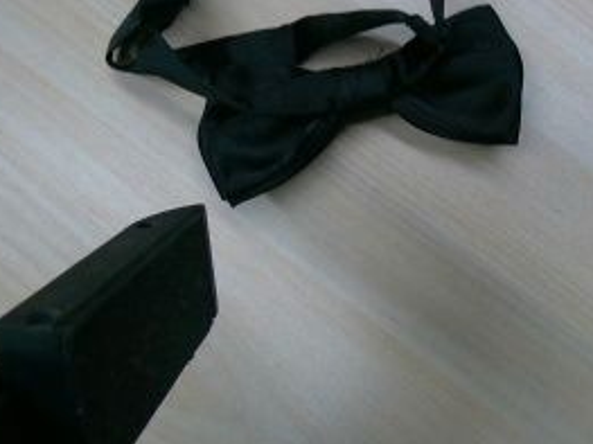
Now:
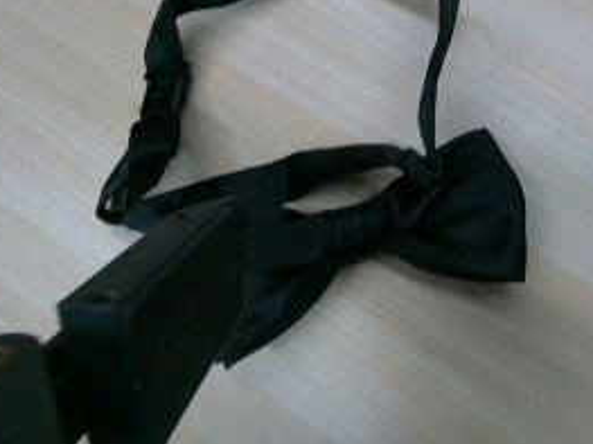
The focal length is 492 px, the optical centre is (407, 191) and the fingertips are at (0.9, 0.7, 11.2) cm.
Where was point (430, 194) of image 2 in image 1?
[436, 55]
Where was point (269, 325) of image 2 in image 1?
[272, 172]
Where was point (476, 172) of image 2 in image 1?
[479, 43]
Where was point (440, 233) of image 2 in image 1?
[441, 97]
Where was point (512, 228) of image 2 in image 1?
[509, 93]
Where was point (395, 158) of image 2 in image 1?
[405, 20]
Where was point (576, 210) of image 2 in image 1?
[568, 88]
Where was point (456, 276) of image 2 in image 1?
[453, 137]
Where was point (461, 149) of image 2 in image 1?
[464, 22]
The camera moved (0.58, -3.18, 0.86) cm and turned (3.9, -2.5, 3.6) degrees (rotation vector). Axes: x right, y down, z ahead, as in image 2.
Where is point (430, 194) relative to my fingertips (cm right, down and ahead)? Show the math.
In image 1: (436, 55)
Lens distortion: small
With the camera's turn undone = (436, 55) rotated by (-3.9, 2.5, -3.6) degrees = (449, 88)
Shift in y = 88 − 194 = -106 px
Pixels from centre = 88 − 191 = -103 px
Depth = (focal length × move down − pixels from centre × move ahead) / shift = (492 × (-3.18) − (-103) × 0.86) / (-106) = (-1564.56 − (-88.58)) / (-106) = -1475.98 / (-106) = 13.9 cm
Right of the camera = (x − centre x) × depth / focal length = (430 − 407) × 13.9 / 492 = 0.6 cm
Down from the camera = (y − centre y) × depth / focal length = (194 − 191) × 13.9 / 492 = 0.1 cm
From the fingertips = (right, down, depth) − fingertips = (0.6, 0.1, 13.9) − (0.9, 0.7, 11.2) = (-0.3, -0.6, 2.7) cm
Is that point where the fingertips would close? no
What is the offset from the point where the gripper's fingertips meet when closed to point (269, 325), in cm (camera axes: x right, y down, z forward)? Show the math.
In image 1: (272, 172)
Lens distortion: small
With the camera's turn undone = (272, 172) rotated by (-3.9, 2.5, -3.6) degrees = (295, 213)
Shift in y = 213 − 325 = -112 px
Pixels from centre = 213 − 191 = 22 px
Depth = (focal length × move down − pixels from centre × move ahead) / shift = (492 × (-3.18) − 22 × 0.86) / (-112) = (-1564.56 − 18.92) / (-112) = -1583.48 / (-112) = 14.1 cm
Right of the camera = (x − centre x) × depth / focal length = (269 − 407) × 14.1 / 492 = -4.0 cm
Down from the camera = (y − centre y) × depth / focal length = (325 − 191) × 14.1 / 492 = 3.8 cm
From the fingertips = (right, down, depth) − fingertips = (-4.0, 3.8, 14.1) − (0.9, 0.7, 11.2) = (-4.9, 3.1, 2.9) cm
Is that point where the fingertips would close? no
